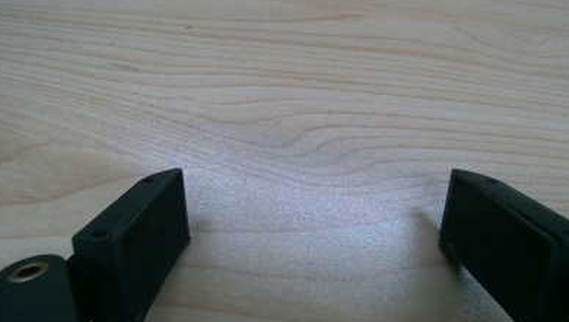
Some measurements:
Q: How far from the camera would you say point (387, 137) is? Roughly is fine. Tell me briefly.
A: Maybe 12 cm.
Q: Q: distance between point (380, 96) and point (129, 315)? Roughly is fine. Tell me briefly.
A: Around 11 cm.
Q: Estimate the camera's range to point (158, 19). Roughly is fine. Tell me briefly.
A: Depth: 15 cm.
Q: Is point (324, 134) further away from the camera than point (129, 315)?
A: Yes.
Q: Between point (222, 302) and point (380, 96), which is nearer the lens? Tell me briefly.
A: Point (222, 302), it seems.
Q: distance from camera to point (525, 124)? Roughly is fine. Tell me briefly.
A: Looks like 13 cm.
